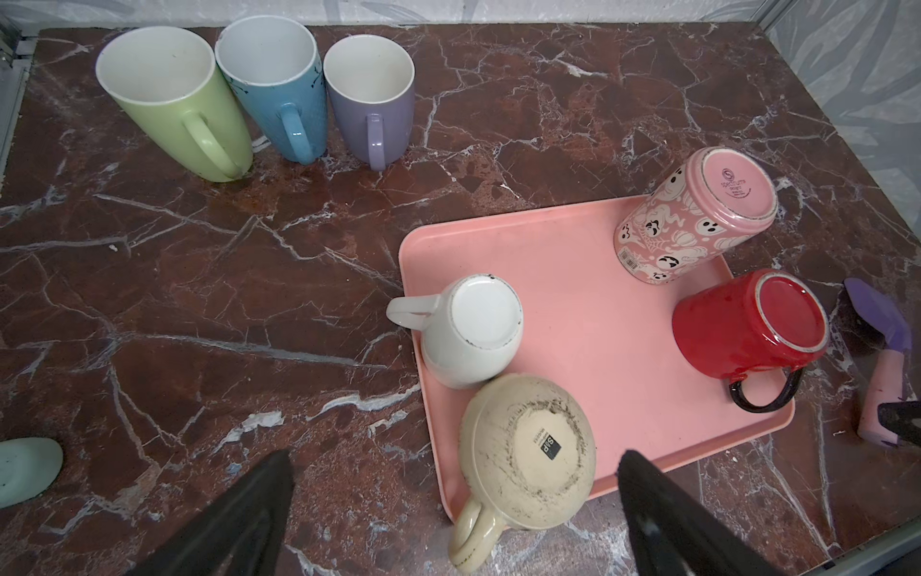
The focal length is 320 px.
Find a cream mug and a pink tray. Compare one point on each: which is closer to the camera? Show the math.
Cream mug: at (525, 457), depth ≈ 20.7 cm
Pink tray: at (596, 342), depth ≈ 33.9 cm
Depths: 20.7 < 33.9
Closer to the camera: cream mug
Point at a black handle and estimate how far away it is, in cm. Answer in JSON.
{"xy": [791, 387], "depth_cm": 28.4}
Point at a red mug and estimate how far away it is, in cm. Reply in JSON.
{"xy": [753, 325], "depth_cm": 27.9}
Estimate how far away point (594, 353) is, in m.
0.334
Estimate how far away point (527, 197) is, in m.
0.395
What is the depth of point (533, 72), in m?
0.475
